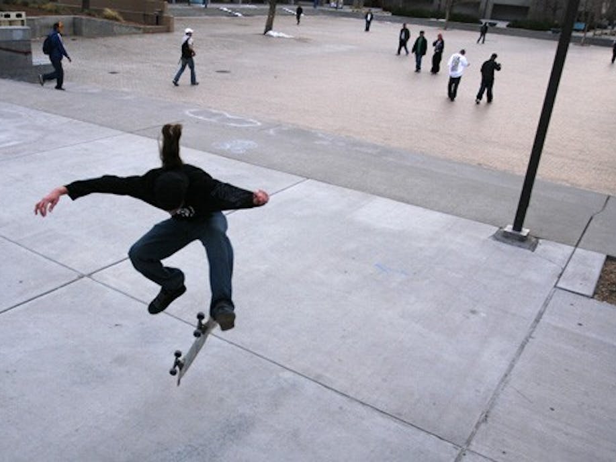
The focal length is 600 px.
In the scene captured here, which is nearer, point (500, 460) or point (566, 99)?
point (500, 460)

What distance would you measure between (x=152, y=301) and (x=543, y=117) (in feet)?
16.3

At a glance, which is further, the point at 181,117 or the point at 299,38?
the point at 299,38

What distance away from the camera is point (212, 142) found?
405 inches

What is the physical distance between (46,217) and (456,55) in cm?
1453

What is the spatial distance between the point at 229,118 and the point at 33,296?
26.0ft

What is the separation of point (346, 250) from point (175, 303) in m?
2.08

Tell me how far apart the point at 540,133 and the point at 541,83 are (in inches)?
755

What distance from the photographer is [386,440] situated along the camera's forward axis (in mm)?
3786

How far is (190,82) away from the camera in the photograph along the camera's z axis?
17677 mm

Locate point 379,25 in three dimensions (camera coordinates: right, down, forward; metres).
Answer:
(6.12, -17.72, 51.43)

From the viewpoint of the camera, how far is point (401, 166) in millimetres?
10005

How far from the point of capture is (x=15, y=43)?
15504 mm

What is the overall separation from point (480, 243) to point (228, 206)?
4212 mm

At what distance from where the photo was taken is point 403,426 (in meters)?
3.93

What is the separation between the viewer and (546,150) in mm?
13164

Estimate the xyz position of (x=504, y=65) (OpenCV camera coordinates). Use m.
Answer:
(10.00, -8.42, 30.37)

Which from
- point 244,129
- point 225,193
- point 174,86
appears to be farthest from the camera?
point 174,86

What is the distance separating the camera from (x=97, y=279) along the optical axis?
5.45 m

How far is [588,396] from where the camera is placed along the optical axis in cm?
441

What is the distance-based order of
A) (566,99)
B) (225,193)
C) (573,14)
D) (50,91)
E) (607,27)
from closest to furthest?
(225,193)
(573,14)
(50,91)
(566,99)
(607,27)

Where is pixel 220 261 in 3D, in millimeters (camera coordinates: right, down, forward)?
(-549, 190, 3725)
